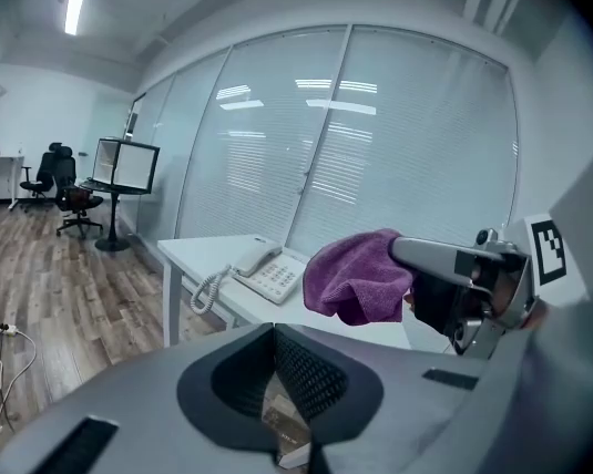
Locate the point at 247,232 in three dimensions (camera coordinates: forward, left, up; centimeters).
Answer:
(104.7, 31.4, 3.3)

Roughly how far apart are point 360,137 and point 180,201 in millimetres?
1497

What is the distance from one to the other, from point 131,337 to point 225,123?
1.650 m

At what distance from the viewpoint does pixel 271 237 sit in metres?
0.990

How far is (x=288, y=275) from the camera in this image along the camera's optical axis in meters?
0.463

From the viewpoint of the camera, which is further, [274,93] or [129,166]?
[129,166]

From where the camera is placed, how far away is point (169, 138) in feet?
4.507

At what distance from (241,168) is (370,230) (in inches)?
34.84

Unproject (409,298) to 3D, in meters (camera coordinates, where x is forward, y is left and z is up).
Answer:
(0.175, -0.134, -0.071)

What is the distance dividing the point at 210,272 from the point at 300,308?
25.5 cm

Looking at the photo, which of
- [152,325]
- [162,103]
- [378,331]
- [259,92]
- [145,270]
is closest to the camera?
[378,331]

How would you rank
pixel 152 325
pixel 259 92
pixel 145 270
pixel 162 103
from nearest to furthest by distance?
pixel 152 325, pixel 259 92, pixel 145 270, pixel 162 103

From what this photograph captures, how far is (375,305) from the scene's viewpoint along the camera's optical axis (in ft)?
0.448

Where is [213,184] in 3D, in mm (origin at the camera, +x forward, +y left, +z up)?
(1143, 622, 407)

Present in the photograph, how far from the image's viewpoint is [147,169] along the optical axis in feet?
3.792

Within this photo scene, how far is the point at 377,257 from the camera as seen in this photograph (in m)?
0.167

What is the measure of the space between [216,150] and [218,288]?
3.894 ft

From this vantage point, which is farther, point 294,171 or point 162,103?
point 162,103

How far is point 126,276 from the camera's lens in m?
1.063

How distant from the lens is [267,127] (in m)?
0.962

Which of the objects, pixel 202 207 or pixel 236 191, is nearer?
pixel 236 191

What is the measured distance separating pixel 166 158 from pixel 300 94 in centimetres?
150.2

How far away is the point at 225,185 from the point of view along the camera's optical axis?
3.611ft
